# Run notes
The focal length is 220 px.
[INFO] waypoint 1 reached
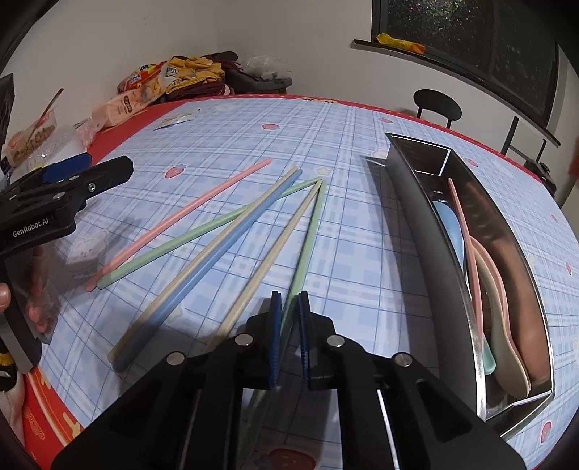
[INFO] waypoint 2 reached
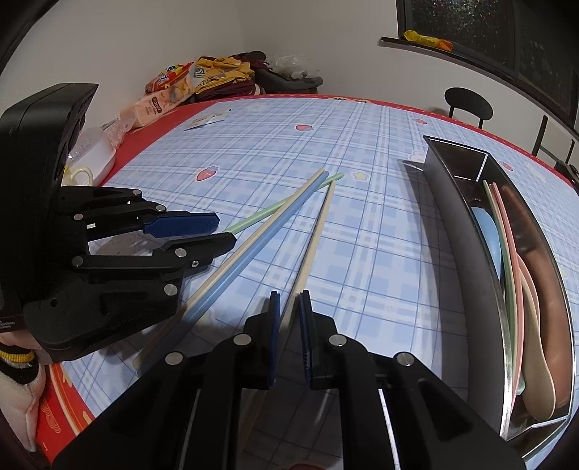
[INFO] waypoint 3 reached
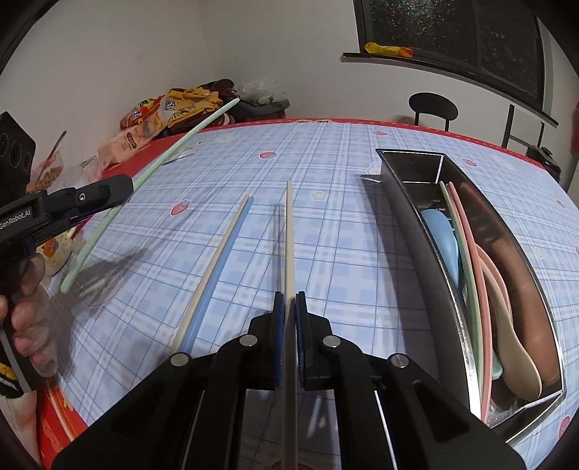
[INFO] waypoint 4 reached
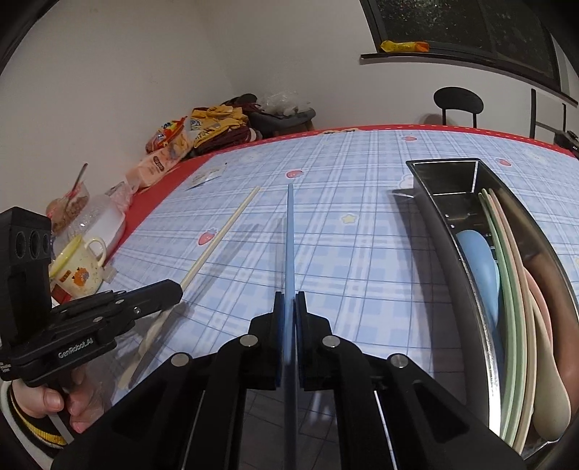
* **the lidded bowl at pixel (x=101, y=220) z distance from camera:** 12.4 inches.
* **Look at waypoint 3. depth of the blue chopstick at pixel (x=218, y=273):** 7.0 inches.
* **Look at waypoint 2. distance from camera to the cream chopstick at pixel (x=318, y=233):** 6.5 inches.
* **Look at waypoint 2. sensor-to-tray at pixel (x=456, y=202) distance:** 5.1 inches.
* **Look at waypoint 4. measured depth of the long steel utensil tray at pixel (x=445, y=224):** 4.8 inches.
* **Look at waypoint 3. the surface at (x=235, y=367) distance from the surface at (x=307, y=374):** 1.0 inches.
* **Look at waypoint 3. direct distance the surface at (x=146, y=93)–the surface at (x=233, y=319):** 39.1 inches.
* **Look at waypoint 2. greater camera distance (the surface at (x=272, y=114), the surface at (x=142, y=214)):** The surface at (x=272, y=114).
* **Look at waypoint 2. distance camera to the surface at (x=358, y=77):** 34.4 inches.
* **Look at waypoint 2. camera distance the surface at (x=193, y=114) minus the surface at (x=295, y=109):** 3.9 inches.
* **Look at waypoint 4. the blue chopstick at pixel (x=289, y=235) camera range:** 6.5 inches.
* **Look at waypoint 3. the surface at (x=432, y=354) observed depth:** 4.2 inches.
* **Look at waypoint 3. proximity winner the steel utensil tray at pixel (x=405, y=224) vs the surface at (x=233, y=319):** The surface at (x=233, y=319).
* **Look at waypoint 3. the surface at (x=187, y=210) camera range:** 10.0 inches.
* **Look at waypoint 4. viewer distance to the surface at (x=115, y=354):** 6.5 inches.
